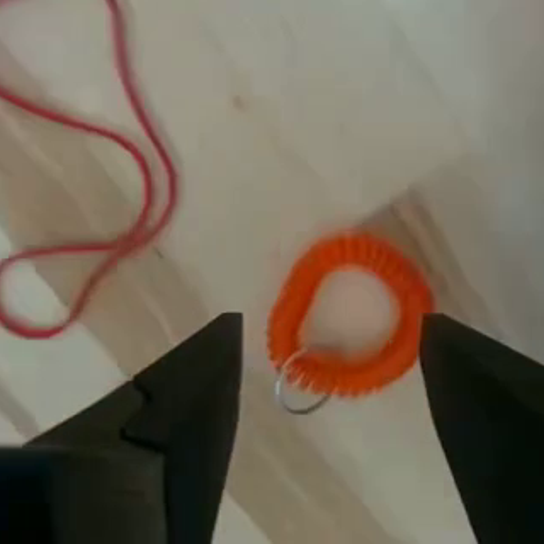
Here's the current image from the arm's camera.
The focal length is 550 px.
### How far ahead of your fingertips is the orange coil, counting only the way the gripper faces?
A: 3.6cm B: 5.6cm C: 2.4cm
B

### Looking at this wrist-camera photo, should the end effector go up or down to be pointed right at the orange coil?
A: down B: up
A

